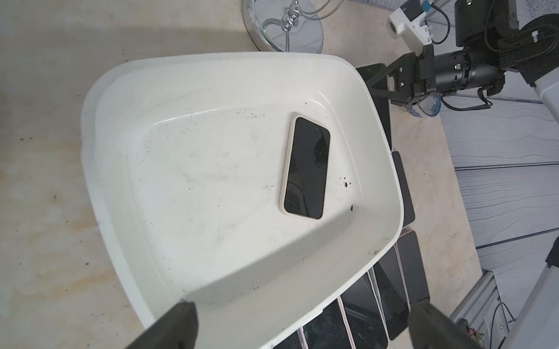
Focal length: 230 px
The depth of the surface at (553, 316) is 0.290 m.
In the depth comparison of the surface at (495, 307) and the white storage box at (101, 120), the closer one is the white storage box at (101, 120).
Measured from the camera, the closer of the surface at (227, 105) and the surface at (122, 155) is the surface at (122, 155).
